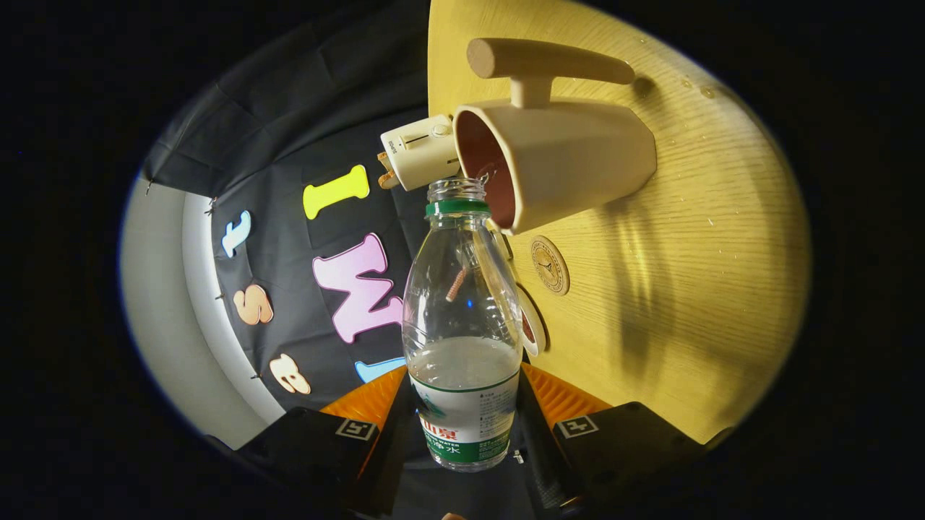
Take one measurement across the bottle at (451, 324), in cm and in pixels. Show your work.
Actual size ≈ 5.4 cm
Edges: (402, 328), (517, 321)
Size in the image = √((517 - 402)² + (328 - 321)²) = 115 px
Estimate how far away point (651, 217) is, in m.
0.133
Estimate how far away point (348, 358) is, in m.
0.718
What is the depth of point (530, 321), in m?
0.461
